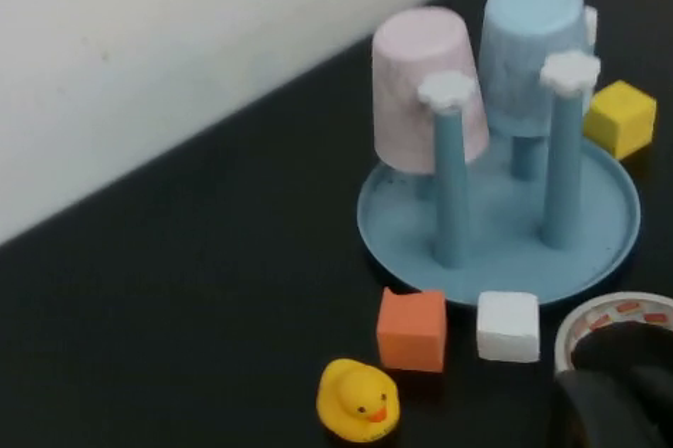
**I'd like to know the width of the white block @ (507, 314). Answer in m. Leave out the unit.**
0.035

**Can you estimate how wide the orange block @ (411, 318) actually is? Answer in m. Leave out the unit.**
0.040

